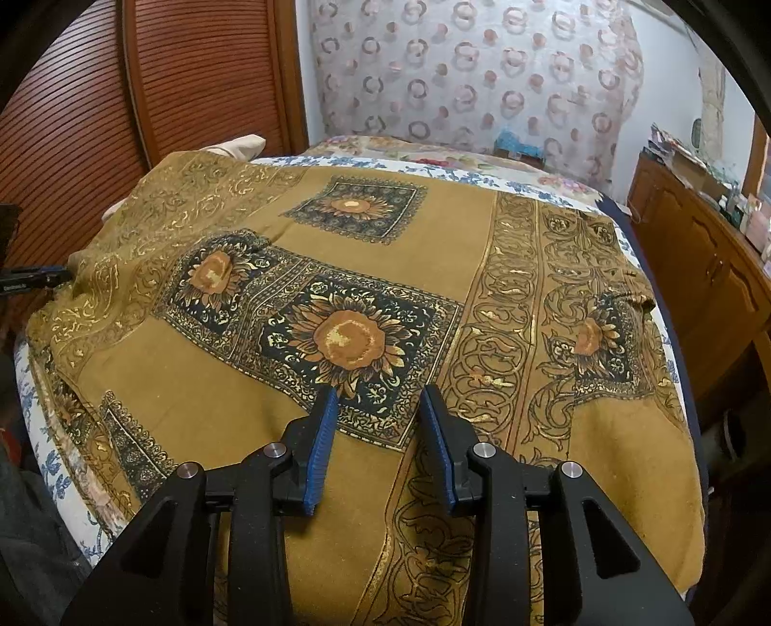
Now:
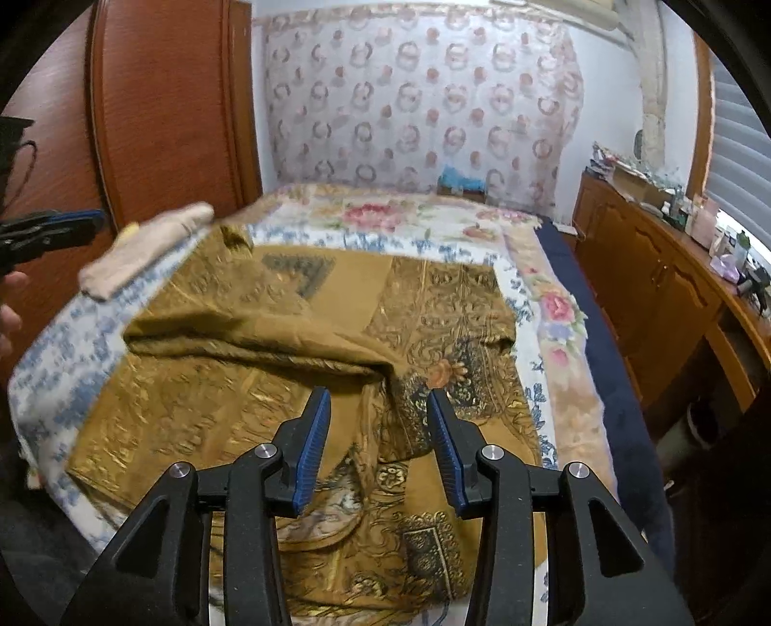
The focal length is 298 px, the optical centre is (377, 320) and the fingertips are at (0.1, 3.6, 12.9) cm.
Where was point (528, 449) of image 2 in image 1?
[686, 438]
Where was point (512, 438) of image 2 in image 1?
[669, 424]
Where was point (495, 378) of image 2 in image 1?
[645, 347]
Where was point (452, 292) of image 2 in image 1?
[571, 240]
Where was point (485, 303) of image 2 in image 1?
[610, 258]
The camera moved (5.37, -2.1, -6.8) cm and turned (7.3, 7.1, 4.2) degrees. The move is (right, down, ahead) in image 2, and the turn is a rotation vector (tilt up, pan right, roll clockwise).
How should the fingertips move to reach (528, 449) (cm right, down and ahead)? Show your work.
In image 1: (686, 438)
Lens distortion: too large to triangulate
Estimated depth ~ 15.5 cm
Right of the camera ~ 9.4 cm
Down from the camera ~ 8.1 cm
Offset = (right, down, depth) - fingertips = (9.4, 8.1, 15.5) - (0.1, 3.6, 12.9) = (9.3, 4.5, 2.6) cm
If I closed now, would that point be between the fingertips? no
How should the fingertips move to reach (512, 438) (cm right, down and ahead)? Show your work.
In image 1: (669, 424)
Lens distortion: too large to triangulate
Estimated depth ~ 16.4 cm
Right of the camera ~ 8.6 cm
Down from the camera ~ 7.5 cm
Offset = (right, down, depth) - fingertips = (8.6, 7.5, 16.4) - (0.1, 3.6, 12.9) = (8.5, 3.9, 3.5) cm
If I closed now, would that point be between the fingertips? no
